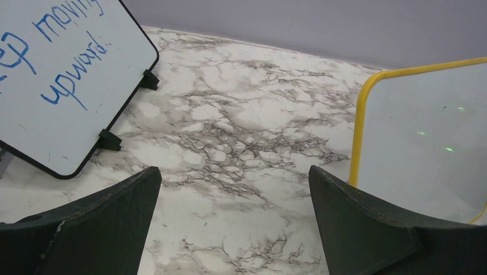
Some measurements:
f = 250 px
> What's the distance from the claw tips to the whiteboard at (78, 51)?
roughly 33.8 centimetres
